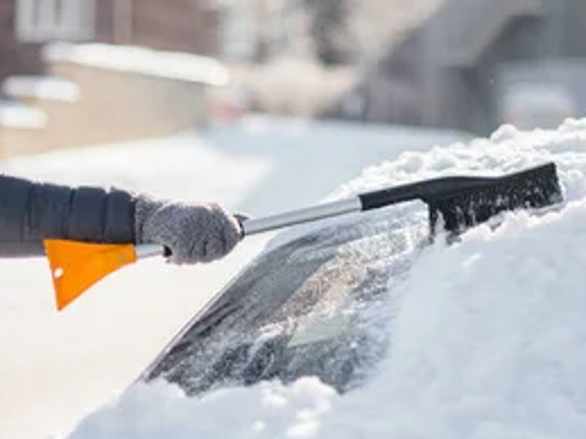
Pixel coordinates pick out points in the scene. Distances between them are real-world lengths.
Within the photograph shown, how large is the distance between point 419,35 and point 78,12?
10312mm

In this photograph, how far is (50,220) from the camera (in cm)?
261

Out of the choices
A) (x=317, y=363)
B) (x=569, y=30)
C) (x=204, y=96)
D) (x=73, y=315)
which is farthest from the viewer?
(x=569, y=30)

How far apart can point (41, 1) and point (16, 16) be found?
484 mm

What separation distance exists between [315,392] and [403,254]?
48cm

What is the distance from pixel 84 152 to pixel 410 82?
1543 centimetres

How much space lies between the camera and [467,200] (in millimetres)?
2718

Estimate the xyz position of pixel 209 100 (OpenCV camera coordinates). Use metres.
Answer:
(-1.16, -1.65, 22.07)

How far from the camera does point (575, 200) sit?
263 centimetres

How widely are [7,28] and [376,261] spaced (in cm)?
2255

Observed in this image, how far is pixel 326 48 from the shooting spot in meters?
36.7

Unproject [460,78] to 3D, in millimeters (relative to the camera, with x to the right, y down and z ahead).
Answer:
(3407, -2878, 32398)

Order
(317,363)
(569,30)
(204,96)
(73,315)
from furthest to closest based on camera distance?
1. (569,30)
2. (204,96)
3. (73,315)
4. (317,363)

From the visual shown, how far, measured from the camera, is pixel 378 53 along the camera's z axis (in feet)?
110

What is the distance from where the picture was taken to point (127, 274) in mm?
12135

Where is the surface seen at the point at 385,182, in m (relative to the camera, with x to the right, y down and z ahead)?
(0.18, -0.07, 3.11)

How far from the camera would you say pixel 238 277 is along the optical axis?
9.62 feet

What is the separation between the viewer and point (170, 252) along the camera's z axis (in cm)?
266

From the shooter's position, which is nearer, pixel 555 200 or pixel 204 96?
pixel 555 200

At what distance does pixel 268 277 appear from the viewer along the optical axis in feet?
9.38

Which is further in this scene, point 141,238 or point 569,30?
point 569,30

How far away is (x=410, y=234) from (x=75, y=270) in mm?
579

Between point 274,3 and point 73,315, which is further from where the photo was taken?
point 274,3
